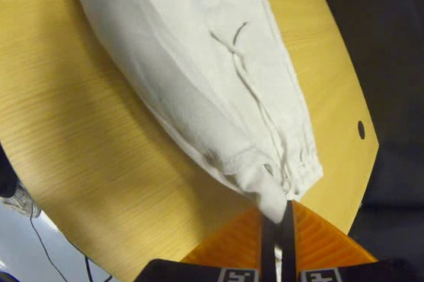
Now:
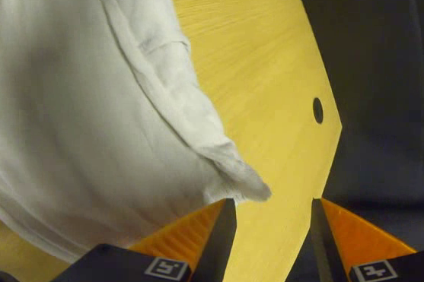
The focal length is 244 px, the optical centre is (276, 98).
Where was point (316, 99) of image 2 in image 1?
[359, 122]
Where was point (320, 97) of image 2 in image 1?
[362, 120]
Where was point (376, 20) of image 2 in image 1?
[400, 61]
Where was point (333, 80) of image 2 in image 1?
[370, 106]
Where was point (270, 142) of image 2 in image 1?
[333, 146]
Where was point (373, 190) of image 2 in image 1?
[404, 195]
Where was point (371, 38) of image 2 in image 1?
[397, 74]
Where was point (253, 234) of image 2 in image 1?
[324, 204]
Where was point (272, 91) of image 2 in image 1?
[333, 114]
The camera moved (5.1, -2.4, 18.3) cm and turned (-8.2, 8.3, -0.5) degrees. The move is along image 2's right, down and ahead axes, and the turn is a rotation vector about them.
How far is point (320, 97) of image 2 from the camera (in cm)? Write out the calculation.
Match in image 1: (362, 120)
Lens distortion: too large to triangulate
Depth by eye ≈ 50.3 cm
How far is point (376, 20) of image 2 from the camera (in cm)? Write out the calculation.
Match in image 1: (400, 61)
Lens distortion: too large to triangulate
Depth by eye ≈ 43.6 cm
